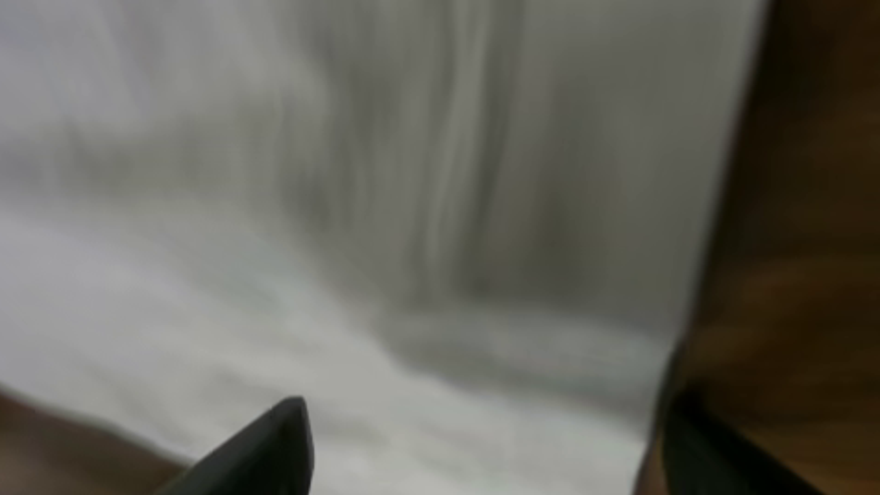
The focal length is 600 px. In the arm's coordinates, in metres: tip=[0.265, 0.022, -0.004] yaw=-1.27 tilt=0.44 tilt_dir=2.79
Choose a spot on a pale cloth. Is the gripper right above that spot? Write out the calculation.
Pale cloth: pixel (379, 117)
Where the gripper would land: (522, 360)
Gap right in the image ≈ -0.020 m
Gap up in the image ≈ 0.046 m
Image right, in the arm's axes = (cos(yaw), sin(yaw)) = (cos(-1.27), sin(-1.27)) = (0.296, -0.955)
Image up, in the arm's axes = (-sin(yaw), cos(yaw)) = (0.955, 0.296)
Move = gap right × image right + gap up × image up = -0.020 × (0.296, -0.955) + 0.046 × (0.955, 0.296) = (0.038, 0.033) m
Target = tip + move = (0.265, 0.022) + (0.038, 0.033) = (0.303, 0.055) m
Length of the move = √(0.038² + 0.033²) = 0.050 m
Lined up (within 0.02 m)? 0.050 ≥ 0.02, so no
